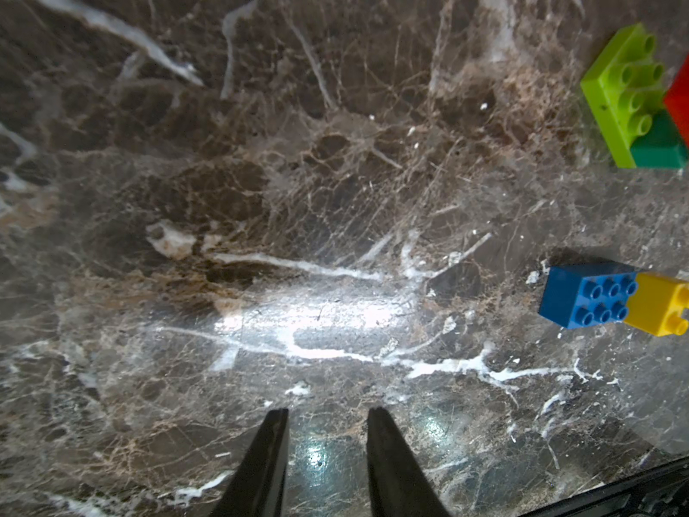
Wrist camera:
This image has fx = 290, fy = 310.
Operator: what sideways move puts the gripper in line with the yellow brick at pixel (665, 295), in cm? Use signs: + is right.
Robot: 19.9
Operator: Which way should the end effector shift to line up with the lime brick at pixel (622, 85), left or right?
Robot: right
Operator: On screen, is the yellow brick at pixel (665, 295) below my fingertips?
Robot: no
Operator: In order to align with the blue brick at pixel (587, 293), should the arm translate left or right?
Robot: right
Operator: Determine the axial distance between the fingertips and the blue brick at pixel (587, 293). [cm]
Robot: 7.9
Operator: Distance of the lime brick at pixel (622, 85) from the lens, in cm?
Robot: 14.6
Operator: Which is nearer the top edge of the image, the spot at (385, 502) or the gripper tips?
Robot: the gripper tips
